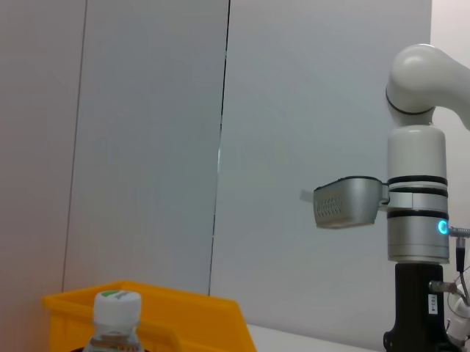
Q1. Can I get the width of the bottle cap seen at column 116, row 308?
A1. Approx. 0.030 m.

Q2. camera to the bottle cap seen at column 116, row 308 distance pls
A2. Approx. 0.298 m.

